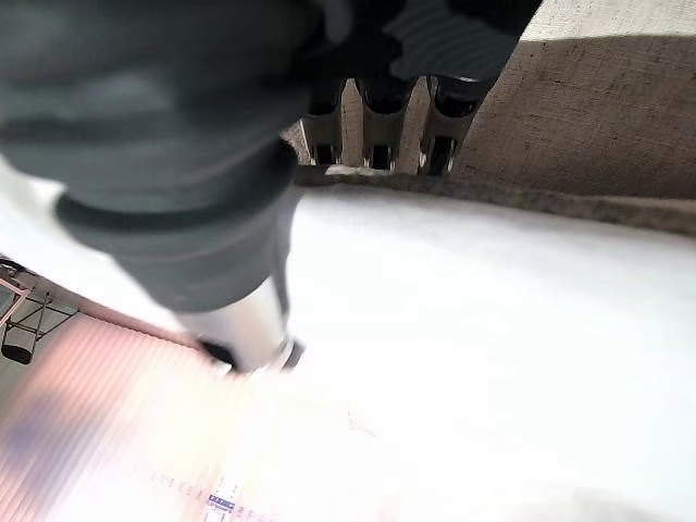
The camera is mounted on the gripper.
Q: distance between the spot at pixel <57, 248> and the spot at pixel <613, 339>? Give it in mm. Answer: 167mm
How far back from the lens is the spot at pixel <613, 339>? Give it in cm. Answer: 7.7cm
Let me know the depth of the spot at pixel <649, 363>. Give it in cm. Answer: 7.6cm
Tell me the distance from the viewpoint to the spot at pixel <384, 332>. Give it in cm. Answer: 10.5cm
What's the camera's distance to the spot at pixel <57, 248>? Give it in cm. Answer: 12.1cm
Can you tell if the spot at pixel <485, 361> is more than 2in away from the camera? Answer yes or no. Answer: yes
